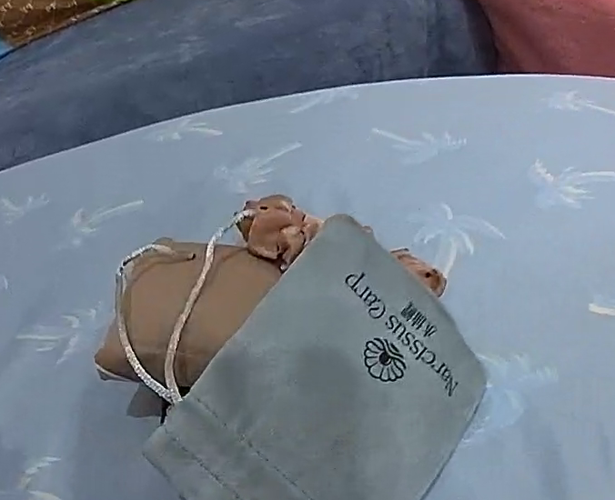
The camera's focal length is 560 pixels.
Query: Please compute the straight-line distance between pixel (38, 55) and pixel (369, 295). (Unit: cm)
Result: 69.9
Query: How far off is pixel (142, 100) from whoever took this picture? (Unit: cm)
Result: 48.9
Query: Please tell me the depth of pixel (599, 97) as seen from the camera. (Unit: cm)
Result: 32.9
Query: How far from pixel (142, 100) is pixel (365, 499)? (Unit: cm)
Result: 43.5
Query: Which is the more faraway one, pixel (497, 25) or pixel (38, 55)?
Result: pixel (38, 55)
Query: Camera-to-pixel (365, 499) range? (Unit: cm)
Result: 14.3
